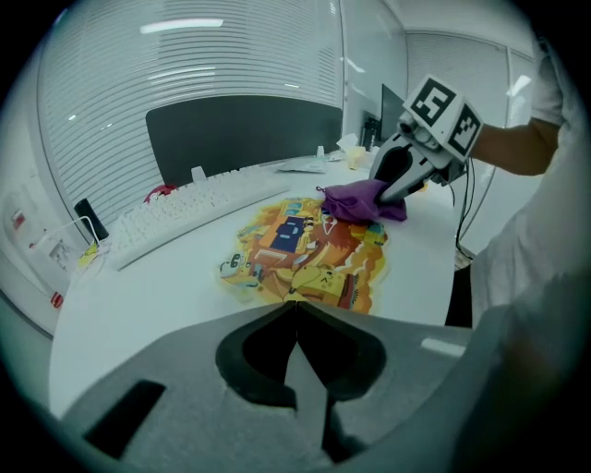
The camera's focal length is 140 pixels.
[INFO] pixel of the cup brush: Not in the image.
[INFO] the cloth at (358,199) depth: 195 millimeters.
[INFO] the point at (415,296) z distance from camera: 110 millimeters.
[INFO] distance camera to the point at (339,321): 68 millimeters.
